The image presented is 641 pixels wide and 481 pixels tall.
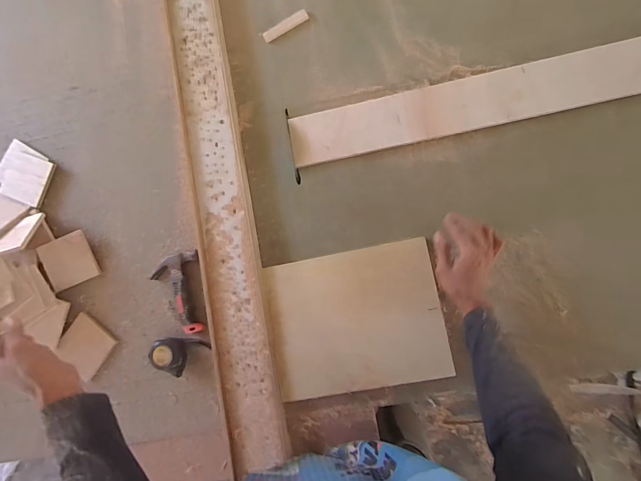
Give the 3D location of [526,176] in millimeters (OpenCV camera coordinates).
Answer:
(389, -122, 655)

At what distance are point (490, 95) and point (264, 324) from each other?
23.41 inches

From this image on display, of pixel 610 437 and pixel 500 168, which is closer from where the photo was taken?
pixel 500 168

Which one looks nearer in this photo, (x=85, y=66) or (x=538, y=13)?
(x=538, y=13)

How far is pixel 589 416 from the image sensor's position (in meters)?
1.179

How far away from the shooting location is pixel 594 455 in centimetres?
114.8

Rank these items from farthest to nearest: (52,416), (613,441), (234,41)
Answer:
(613,441), (234,41), (52,416)

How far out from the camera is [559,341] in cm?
59.8

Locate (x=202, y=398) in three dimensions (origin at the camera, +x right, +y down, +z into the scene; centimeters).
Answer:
(-22.6, 30.3, 66.6)

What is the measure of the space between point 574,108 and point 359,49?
0.413 m

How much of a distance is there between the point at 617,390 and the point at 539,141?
40.85 inches

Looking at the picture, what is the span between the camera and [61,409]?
0.435 meters

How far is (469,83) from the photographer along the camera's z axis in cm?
64.9

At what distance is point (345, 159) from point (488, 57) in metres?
0.332

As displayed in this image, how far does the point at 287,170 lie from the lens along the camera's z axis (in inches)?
26.83

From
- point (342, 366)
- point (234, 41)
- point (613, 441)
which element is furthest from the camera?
point (613, 441)

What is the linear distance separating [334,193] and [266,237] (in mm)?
158

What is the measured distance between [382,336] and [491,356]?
0.594ft

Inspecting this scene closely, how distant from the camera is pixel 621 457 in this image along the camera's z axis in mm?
1146

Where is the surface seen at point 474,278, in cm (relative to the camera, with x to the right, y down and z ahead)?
(23.7, 5.8, 53.2)

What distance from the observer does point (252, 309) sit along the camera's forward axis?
0.653 m

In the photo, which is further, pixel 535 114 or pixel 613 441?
pixel 613 441

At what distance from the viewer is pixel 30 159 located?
0.735m
